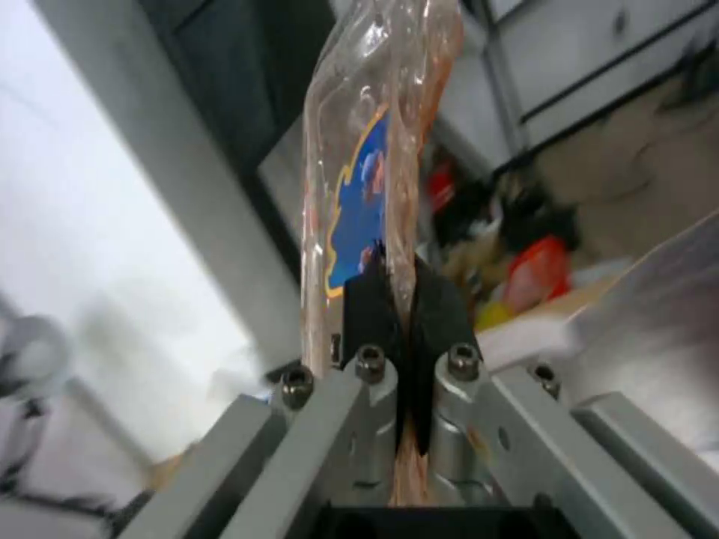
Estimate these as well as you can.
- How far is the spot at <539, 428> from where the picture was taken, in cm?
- I'd say 6.8 cm.
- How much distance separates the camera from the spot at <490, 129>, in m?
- The depth is 2.669 m.
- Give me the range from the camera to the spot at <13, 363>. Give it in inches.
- Estimated at 26.0 in.
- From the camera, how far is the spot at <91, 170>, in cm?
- About 67.2 cm from the camera.
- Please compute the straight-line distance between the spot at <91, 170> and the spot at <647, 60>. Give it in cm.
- Around 321.2 cm, point to point.
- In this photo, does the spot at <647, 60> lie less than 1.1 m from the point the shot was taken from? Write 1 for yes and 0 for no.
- 0
